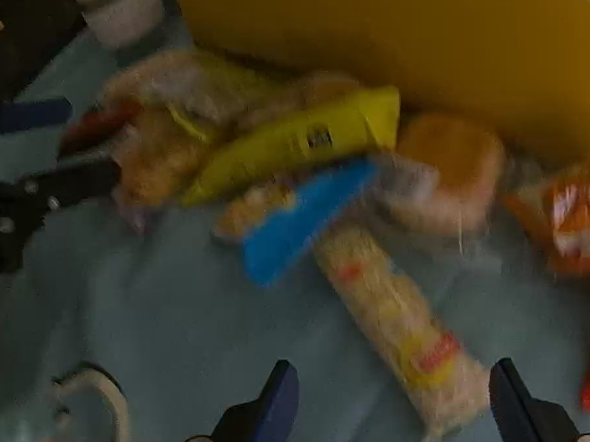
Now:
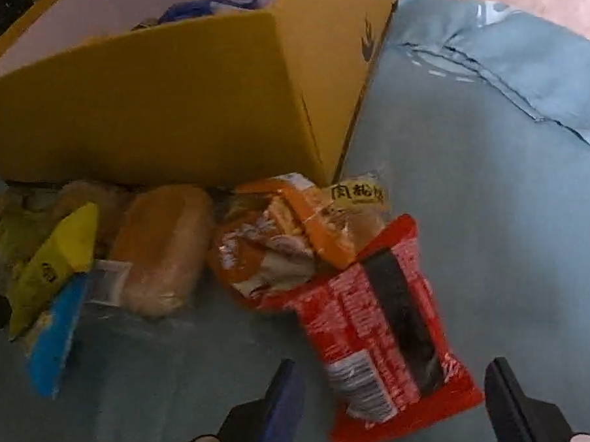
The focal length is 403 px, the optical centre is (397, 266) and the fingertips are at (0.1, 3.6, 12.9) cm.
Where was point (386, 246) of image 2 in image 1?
out of view
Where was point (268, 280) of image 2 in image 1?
[583, 242]
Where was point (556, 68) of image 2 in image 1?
out of view
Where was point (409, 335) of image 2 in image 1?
out of view
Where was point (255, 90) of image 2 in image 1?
out of view
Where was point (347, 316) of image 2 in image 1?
out of view
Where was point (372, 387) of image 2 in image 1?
out of view
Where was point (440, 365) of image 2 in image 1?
out of view
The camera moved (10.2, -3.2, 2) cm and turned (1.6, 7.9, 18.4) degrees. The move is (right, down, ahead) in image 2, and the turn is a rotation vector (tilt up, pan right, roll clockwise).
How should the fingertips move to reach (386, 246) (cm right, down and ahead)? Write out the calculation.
Same point in image 1: out of view, so can't triangulate
Estimated depth ≈ 13.9 cm
Right of the camera = (x − centre x) × depth ÷ focal length = (386 − 397) × 13.9 ÷ 403 = -0.4 cm
Down from the camera = (y − centre y) × depth ÷ focal length = (246 − 266) × 13.9 ÷ 403 = -0.7 cm
From the fingertips = (right, down, depth) − fingertips = (-0.4, -0.7, 13.9) − (0.1, 3.6, 12.9) = (-0.5, -4.3, 1.0) cm
Between the fingers? no
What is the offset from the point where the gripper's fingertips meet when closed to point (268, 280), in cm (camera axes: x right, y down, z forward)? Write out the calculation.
Same point in image 1: (583, 242)
Lens distortion: too large to triangulate
Estimated depth ≈ 15.0 cm
Right of the camera ≈ -5.0 cm
Down from the camera ≈ 0.5 cm
From the fingertips = (right, down, depth) − fingertips = (-5.0, 0.5, 15.0) − (0.1, 3.6, 12.9) = (-5.1, -3.1, 2.1) cm
Between the fingers? no
